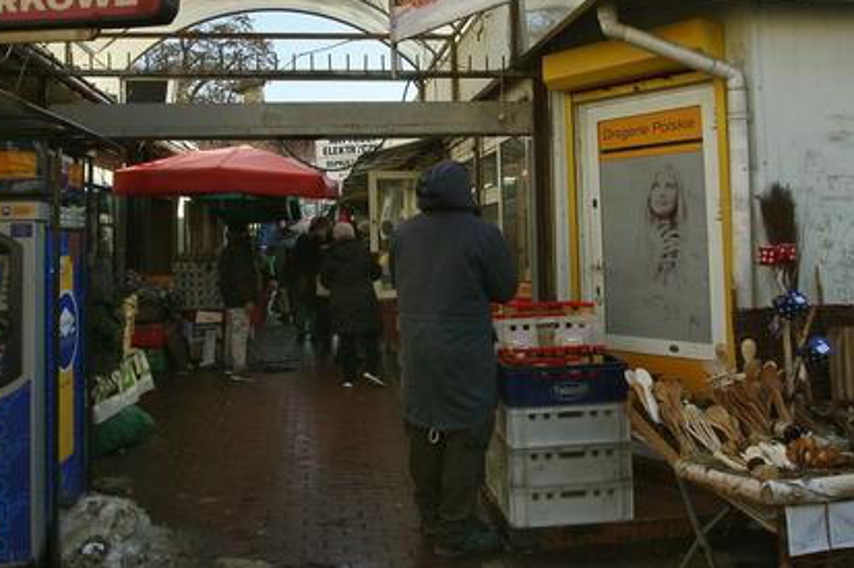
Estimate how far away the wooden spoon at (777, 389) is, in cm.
367.8
